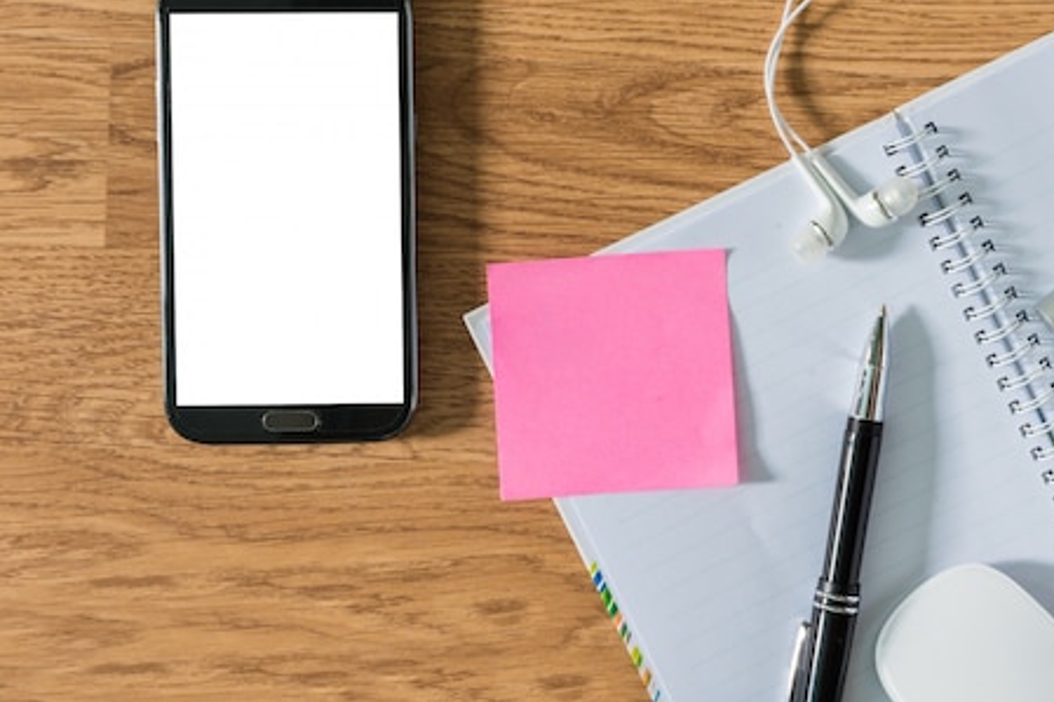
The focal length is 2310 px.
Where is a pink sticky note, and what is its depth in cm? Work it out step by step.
Location: (613, 374)
Edges: (496, 416), (728, 332)
Size in pixels = √((728 - 496)² + (416 - 332)²) = 247 px
Physical size ≈ 8.0 cm
Depth = focal length × physical size / size in pixels = 2310 × 8.0 / 247 = 74.8 cm
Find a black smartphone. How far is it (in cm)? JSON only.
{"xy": [285, 207], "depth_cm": 74.3}
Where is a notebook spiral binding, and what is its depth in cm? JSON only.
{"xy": [1043, 409], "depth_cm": 75.7}
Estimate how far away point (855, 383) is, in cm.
75.4
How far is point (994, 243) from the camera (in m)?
0.757
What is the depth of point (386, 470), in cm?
75.0
